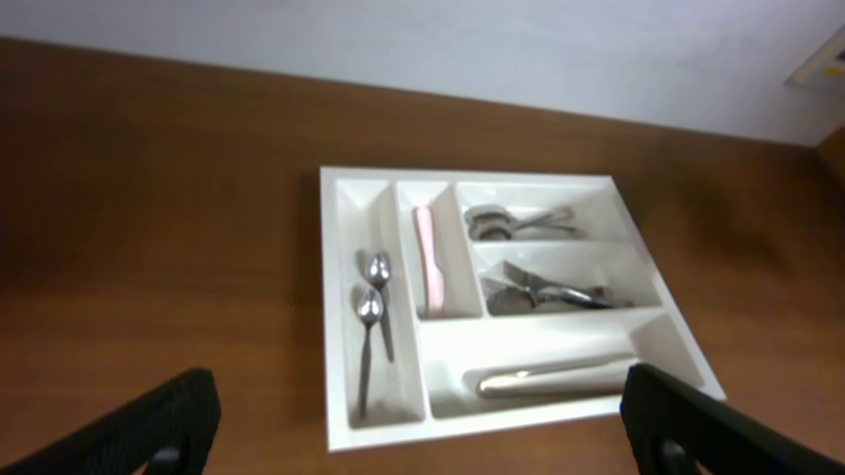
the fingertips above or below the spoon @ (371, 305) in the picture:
below
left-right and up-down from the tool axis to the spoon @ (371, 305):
left by 5.7 centimeters and down by 20.0 centimeters
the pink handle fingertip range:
42.5 centimeters
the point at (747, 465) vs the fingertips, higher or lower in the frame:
lower
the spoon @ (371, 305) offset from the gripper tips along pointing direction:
31.7 centimeters
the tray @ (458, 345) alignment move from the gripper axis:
right by 3.8 centimeters and down by 23.9 centimeters
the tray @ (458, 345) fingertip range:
38.4 centimeters
